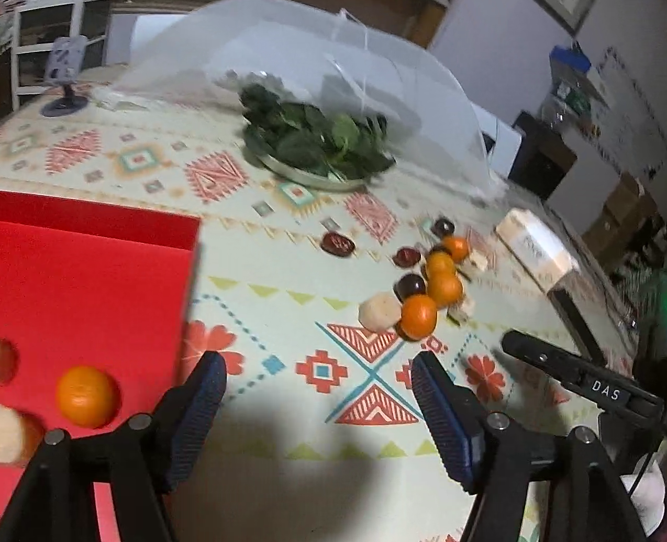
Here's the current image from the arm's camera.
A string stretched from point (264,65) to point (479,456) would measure 0.575 meters.
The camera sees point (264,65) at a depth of 0.455 meters.
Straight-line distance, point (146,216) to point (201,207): 0.076 meters.
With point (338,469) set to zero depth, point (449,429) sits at -0.097 meters.
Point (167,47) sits 0.351 meters from the camera.
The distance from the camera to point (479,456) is 0.063 meters.
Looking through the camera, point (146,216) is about 0.203 meters away.
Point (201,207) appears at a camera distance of 0.275 meters.
